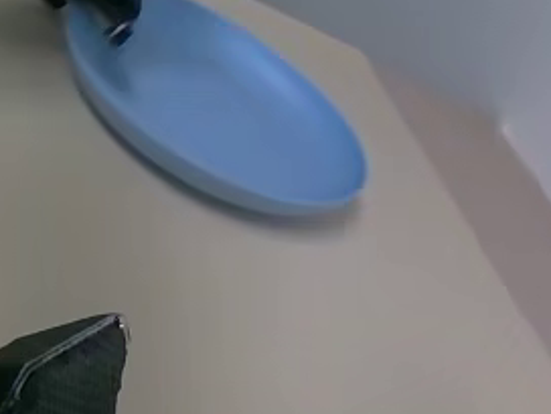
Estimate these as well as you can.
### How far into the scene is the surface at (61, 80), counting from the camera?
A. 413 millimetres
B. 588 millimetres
A.

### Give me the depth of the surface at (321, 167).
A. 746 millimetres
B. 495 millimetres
B.

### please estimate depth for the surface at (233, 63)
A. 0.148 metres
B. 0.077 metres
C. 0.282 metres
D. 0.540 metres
D.

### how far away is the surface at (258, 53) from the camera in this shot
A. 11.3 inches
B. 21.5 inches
B.

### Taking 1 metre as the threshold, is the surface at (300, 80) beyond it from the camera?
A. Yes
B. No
B.

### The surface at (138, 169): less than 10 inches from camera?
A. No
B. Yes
A.

